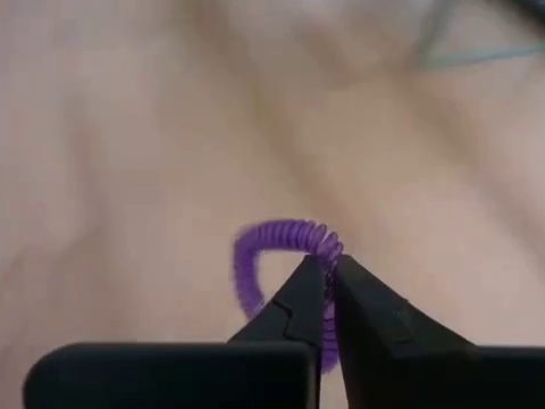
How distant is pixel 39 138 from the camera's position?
0.225m

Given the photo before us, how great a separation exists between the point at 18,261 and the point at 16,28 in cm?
18.9

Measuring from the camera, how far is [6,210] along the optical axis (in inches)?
7.76

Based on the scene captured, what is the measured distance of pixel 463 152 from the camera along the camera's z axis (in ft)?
0.872

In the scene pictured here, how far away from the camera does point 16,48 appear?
10.43 inches

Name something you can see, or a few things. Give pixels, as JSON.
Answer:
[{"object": "purple coiled band", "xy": [277, 264]}]

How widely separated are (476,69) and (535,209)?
0.156m

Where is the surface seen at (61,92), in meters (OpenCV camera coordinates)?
(-0.136, -0.072, 0.247)

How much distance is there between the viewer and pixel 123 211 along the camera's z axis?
0.205 meters

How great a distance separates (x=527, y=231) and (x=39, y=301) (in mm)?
284

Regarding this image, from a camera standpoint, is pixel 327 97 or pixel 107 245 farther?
pixel 327 97

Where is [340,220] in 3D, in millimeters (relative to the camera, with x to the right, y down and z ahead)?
(41, 10, 218)

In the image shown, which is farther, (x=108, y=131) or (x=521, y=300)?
(x=108, y=131)

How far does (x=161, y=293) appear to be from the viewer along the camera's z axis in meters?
0.182

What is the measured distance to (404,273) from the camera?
20.4 centimetres

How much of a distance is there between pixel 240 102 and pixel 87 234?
133 mm

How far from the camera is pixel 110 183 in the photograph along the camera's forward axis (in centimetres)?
21.4

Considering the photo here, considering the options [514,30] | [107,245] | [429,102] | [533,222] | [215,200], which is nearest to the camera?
[107,245]
